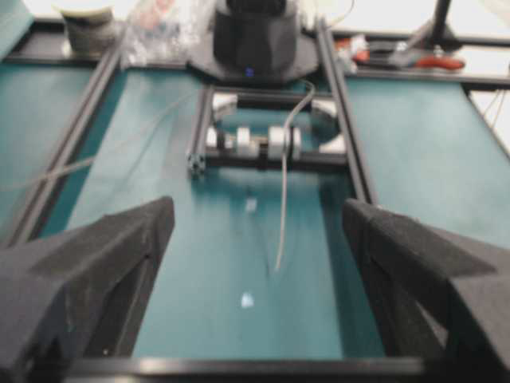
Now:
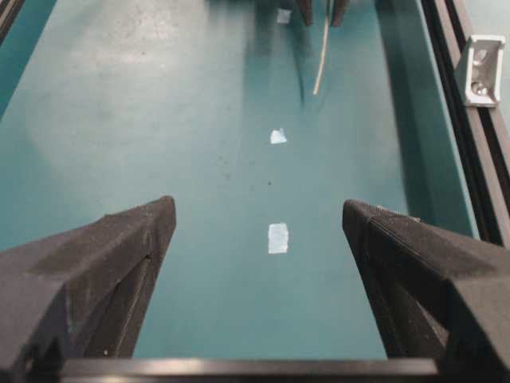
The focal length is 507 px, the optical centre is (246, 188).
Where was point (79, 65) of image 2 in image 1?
hidden
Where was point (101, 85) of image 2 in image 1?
hidden
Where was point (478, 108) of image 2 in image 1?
hidden
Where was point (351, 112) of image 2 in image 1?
[301, 280]
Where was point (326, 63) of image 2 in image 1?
[283, 241]
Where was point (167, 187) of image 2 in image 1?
[165, 340]
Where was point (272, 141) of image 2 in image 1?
[243, 304]
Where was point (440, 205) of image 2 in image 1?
[365, 353]
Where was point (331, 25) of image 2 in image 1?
[288, 211]
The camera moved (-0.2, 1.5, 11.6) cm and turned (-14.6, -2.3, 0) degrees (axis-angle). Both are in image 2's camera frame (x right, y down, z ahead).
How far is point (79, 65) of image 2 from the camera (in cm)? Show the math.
Same point in image 1: hidden, so can't triangulate
Estimated depth ≈ 33.4 cm
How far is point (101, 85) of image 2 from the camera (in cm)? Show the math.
Same point in image 1: hidden, so can't triangulate
Estimated depth ≈ 32.3 cm
